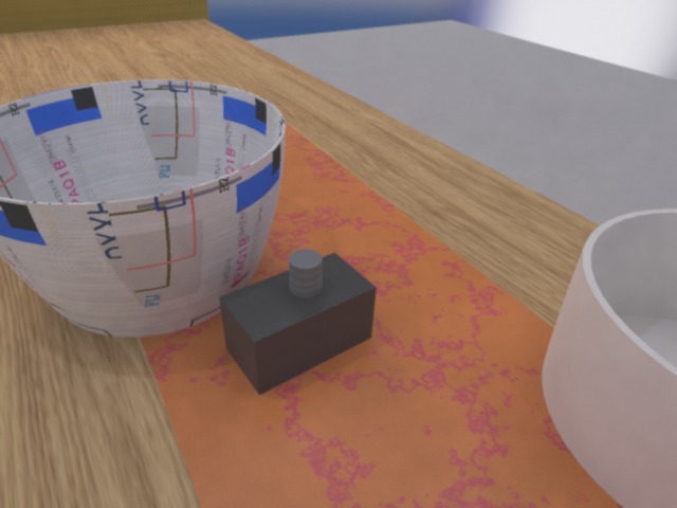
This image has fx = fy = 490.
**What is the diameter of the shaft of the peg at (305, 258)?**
approx. 18 mm

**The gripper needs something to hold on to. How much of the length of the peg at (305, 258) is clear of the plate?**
approx. 20 mm

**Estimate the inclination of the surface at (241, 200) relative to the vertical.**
approx. 7 degrees

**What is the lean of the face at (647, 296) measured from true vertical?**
approx. 2 degrees

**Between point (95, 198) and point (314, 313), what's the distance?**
approx. 220 mm

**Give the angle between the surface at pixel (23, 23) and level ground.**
approx. 90 degrees

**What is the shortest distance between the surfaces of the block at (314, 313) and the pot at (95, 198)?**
approx. 15 mm

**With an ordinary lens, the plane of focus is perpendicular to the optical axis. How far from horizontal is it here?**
approx. 54 degrees

